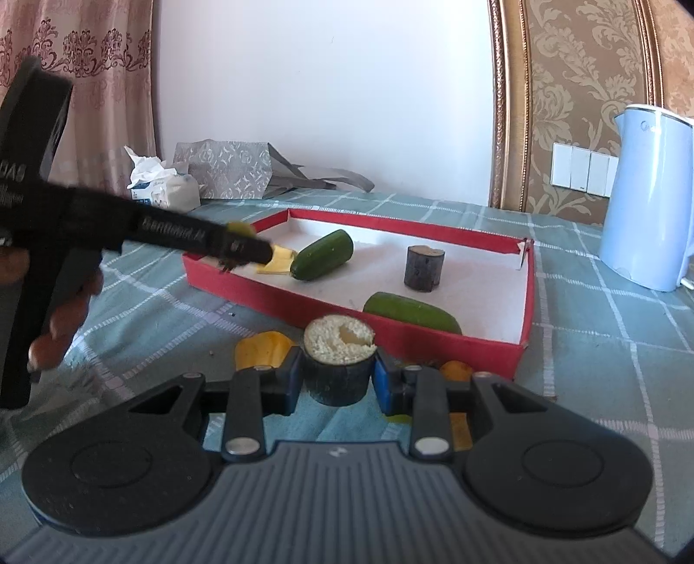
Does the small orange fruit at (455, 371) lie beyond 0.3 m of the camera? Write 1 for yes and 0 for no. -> 0
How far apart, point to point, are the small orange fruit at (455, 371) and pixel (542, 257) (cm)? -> Approximately 28.2 cm.
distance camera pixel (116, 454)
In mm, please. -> 45 mm, roughly.
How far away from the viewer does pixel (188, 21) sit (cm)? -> 86.2 cm from the camera.
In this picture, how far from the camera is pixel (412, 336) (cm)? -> About 19.4 cm from the camera.
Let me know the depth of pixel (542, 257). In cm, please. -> Roughly 35.5 cm.
